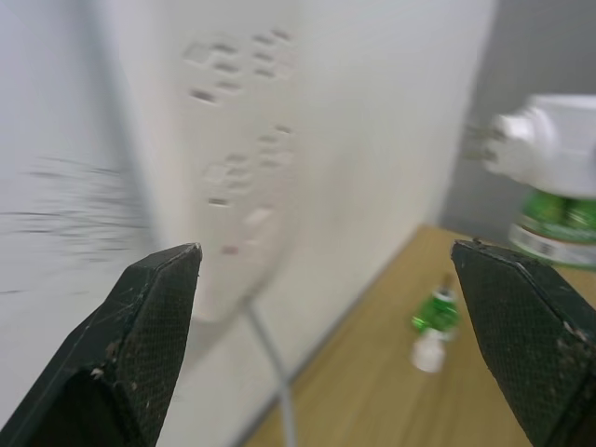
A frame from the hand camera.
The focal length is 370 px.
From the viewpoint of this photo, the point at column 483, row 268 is 9 centimeters away.
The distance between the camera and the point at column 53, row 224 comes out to 12 centimeters.
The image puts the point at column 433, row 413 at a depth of 34 centimeters.
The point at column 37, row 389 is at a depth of 6 centimeters.
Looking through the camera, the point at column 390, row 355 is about 39 centimeters away.
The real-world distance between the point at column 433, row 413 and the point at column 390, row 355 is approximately 7 centimeters.
